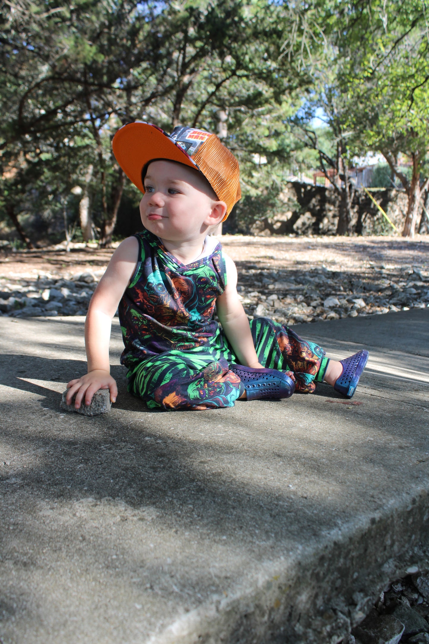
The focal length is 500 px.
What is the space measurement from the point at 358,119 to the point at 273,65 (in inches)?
307

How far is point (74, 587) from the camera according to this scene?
2.96ft

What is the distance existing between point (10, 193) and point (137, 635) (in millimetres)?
11647

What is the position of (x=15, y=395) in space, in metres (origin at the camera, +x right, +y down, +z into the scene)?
(-0.77, 0.28, 1.92)

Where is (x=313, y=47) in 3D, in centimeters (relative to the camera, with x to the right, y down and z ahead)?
(151, -422, 765)

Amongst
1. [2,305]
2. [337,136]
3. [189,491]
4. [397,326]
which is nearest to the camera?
[189,491]

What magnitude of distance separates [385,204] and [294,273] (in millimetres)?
17000

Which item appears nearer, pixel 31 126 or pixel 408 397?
pixel 408 397

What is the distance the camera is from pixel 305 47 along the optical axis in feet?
28.3

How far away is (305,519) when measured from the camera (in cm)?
112

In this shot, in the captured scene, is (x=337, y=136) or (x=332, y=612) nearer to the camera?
(x=332, y=612)

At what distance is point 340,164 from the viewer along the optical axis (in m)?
20.7

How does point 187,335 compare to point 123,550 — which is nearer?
point 123,550

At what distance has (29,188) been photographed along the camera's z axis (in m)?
10.6

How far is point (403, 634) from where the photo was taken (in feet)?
3.75

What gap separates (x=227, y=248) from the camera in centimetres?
1122

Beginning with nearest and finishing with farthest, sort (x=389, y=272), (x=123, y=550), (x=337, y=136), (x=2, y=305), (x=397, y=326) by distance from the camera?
(x=123, y=550) → (x=397, y=326) → (x=2, y=305) → (x=389, y=272) → (x=337, y=136)

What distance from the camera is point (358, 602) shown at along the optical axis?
3.61ft

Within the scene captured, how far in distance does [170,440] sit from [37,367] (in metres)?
1.06

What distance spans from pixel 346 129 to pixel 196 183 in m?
18.9

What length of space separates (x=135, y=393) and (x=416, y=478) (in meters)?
1.06

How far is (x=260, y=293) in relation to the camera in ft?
19.3

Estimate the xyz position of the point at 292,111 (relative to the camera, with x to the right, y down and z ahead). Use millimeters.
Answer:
(2435, -6588, 15578)
